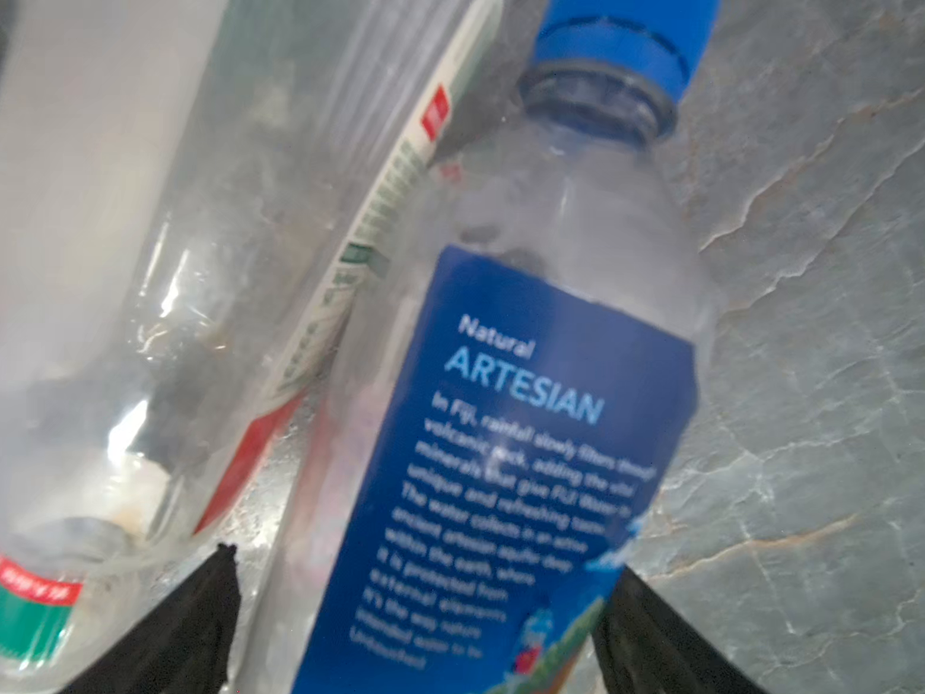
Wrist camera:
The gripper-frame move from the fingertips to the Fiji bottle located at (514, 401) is 1.6 cm to the right, 5.4 cm up and 1.3 cm back.
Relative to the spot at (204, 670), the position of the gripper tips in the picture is higher.
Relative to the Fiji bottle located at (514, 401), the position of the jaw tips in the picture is lower.
